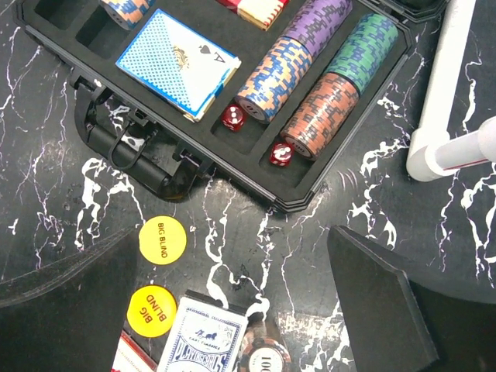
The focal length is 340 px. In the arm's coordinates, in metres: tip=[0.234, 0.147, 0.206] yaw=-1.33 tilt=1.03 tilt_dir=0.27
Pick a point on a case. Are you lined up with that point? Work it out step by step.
Case: at (70, 25)
Where the gripper would land, going straight down: (240, 237)
Gap right in the picture ~ -0.170 m
Gap up in the picture ~ 0.210 m
Picture right, in the arm's axes = (cos(yaw), sin(yaw)) = (cos(-1.33), sin(-1.33)) = (0.238, -0.971)
Picture up, in the arm's axes = (-sin(yaw), cos(yaw)) = (0.971, 0.238)
Move = gap right * picture right + gap up * picture up = -0.170 * (0.238, -0.971) + 0.210 * (0.971, 0.238) = (0.163, 0.215) m
Goal = tip + move = (0.234, 0.147) + (0.163, 0.215) = (0.397, 0.362) m
Distance to move = sqrt(0.163**2 + 0.215**2) = 0.270 m
Lined up (within 0.02 m)? 0.270 >= 0.02, so no
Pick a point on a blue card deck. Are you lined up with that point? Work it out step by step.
Blue card deck: at (179, 65)
Where the gripper would land, going straight down: (240, 237)
Gap right in the picture ~ -0.053 m
Gap up in the picture ~ 0.149 m
Picture right, in the arm's axes = (cos(yaw), sin(yaw)) = (cos(-1.33), sin(-1.33)) = (0.238, -0.971)
Picture up, in the arm's axes = (-sin(yaw), cos(yaw)) = (0.971, 0.238)
Move = gap right * picture right + gap up * picture up = -0.053 * (0.238, -0.971) + 0.149 * (0.971, 0.238) = (0.132, 0.087) m
Goal = tip + move = (0.234, 0.147) + (0.132, 0.087) = (0.366, 0.234) m
Distance to move = sqrt(0.132**2 + 0.087**2) = 0.158 m
Lined up (within 0.02 m)? 0.158 >= 0.02, so no
